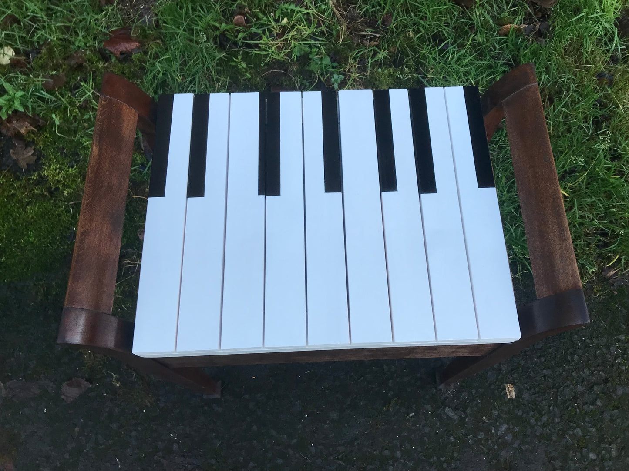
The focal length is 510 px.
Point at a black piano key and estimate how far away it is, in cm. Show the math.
Location: (422, 141)
Edges: (415, 88), (427, 193)
Apparent size = sqrt((427 - 415)^2 + (193 - 88)^2) = 106 px
Actual size: about 13.7 cm
Distance from the camera = focal length * actual size / apparent size = 510 * 13.7 / 106 = 65.9 cm
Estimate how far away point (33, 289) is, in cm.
88.2
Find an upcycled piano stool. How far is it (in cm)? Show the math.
Location: (322, 229)
Edges: (77, 240), (563, 221)
Apparent size = sqrt((563 - 77)^2 + (240 - 221)^2) = 486 px
Actual size: about 59.3 cm
Distance from the camera = focal length * actual size / apparent size = 510 * 59.3 / 486 = 62.2 cm
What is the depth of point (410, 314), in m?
0.590
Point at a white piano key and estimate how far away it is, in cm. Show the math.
Location: (165, 245)
Edges: (149, 354), (183, 94)
Apparent size = sqrt((183 - 149)^2 + (354 - 94)^2) = 262 px
Actual size: about 31.8 cm
Distance from the camera = focal length * actual size / apparent size = 510 * 31.8 / 262 = 61.9 cm
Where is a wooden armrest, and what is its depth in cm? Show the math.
Location: (538, 204)
Edges: (511, 70), (562, 330)
Apparent size = sqrt((562 - 511)^2 + (330 - 70)^2) = 265 px
Actual size: about 30.4 cm
Distance from the camera = focal length * actual size / apparent size = 510 * 30.4 / 265 = 58.5 cm
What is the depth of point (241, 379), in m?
0.844
